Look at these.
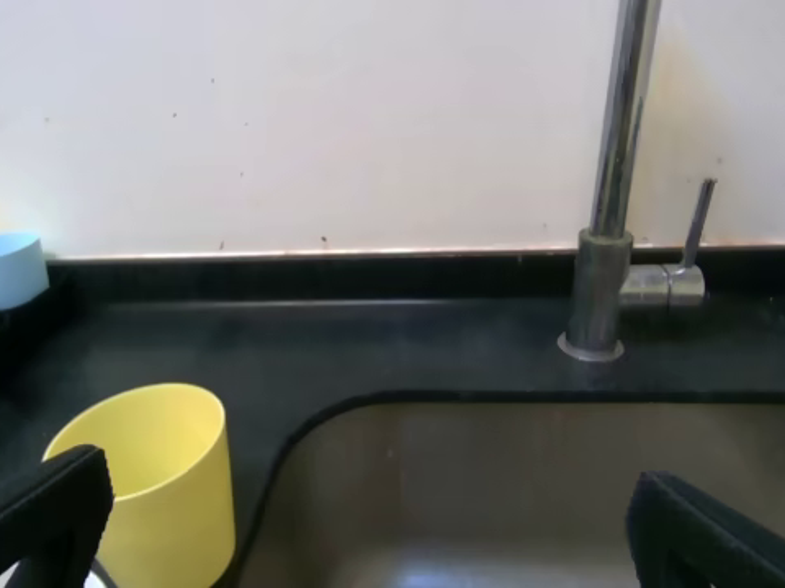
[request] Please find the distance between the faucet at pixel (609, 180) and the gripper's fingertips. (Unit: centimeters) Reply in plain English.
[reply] The gap is 35.9 cm.
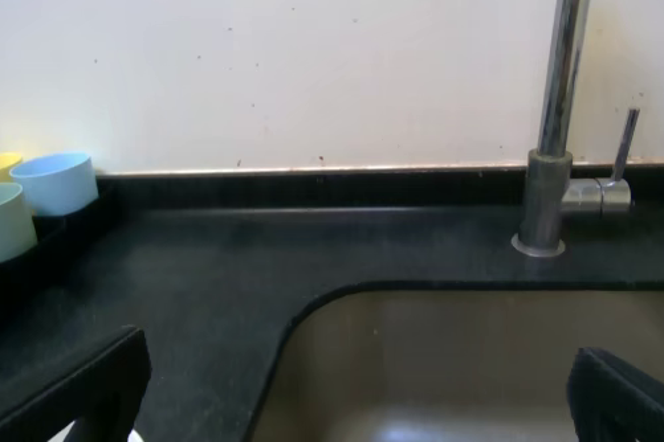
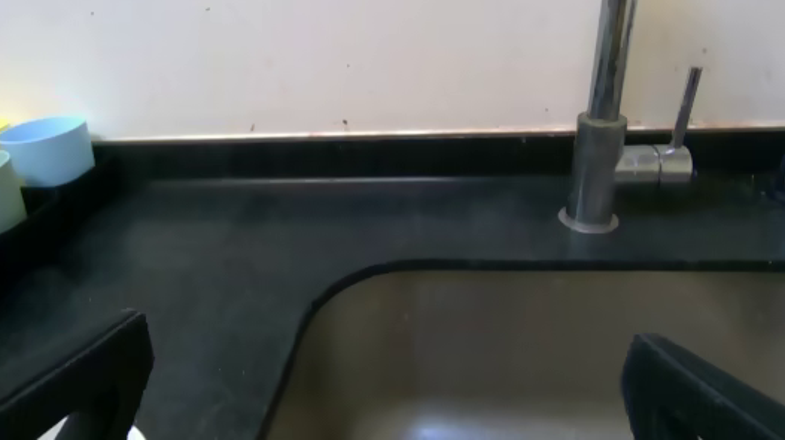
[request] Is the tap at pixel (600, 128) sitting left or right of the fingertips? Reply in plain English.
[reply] From what I can see, right.
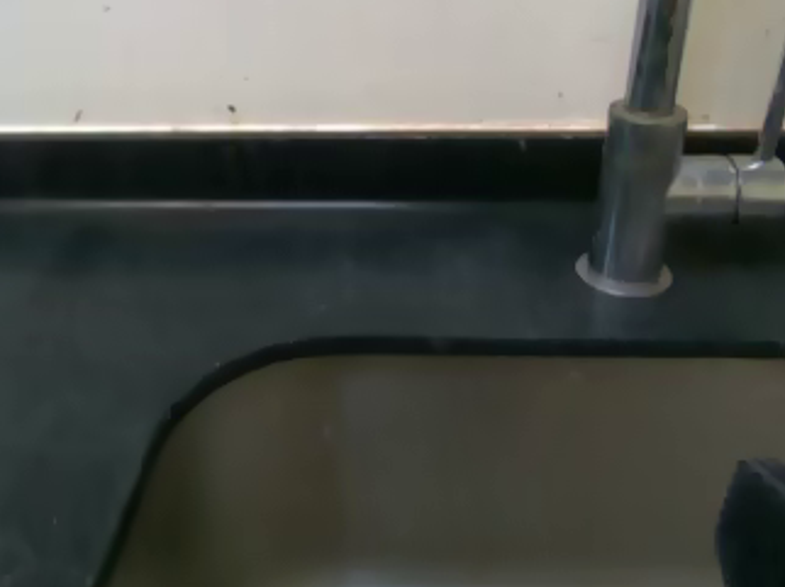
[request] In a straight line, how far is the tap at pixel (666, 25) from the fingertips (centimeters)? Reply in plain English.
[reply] 35.5 cm away.
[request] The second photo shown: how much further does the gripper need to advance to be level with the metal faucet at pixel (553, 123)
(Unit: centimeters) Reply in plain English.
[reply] 31.4 cm from the fingertips.
